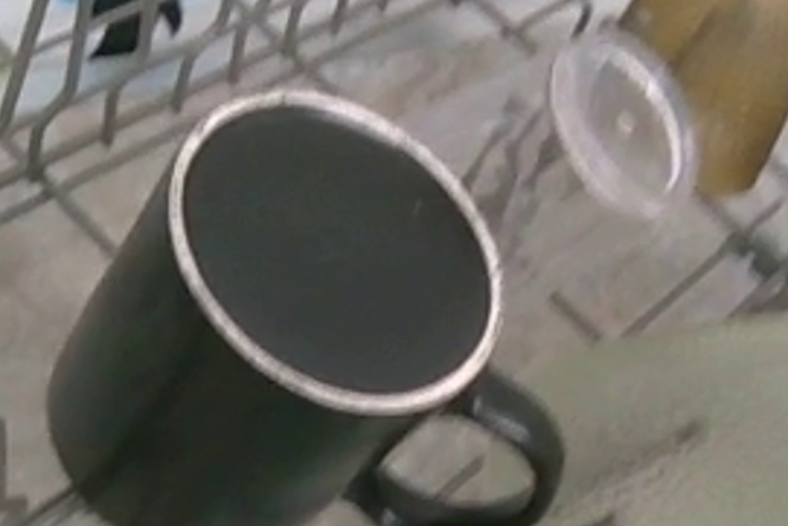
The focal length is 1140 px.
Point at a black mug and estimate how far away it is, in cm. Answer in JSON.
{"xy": [298, 297], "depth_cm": 23.4}
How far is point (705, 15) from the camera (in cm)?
37.3
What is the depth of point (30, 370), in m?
0.361
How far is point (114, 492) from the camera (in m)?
0.272
